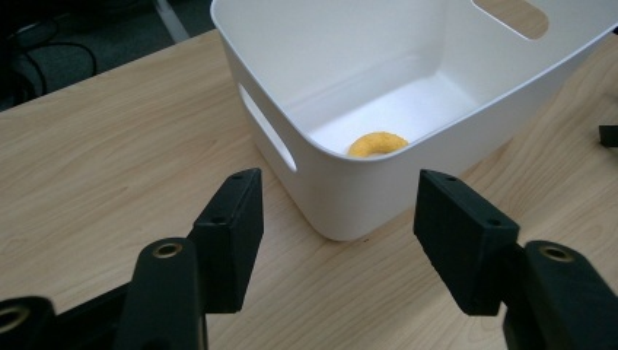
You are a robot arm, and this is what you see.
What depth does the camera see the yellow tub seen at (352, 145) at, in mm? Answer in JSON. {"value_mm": null}
Point to the tub. Answer in JSON. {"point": [408, 66]}
